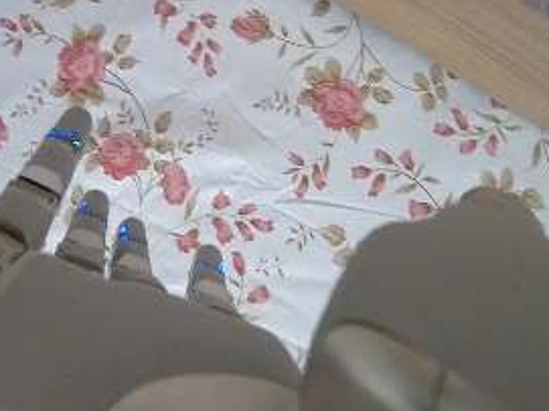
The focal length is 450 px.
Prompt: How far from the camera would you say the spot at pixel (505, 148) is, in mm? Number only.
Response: 551

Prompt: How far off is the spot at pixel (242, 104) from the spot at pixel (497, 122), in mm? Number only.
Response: 278

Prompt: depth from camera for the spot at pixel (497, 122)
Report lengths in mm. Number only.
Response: 552

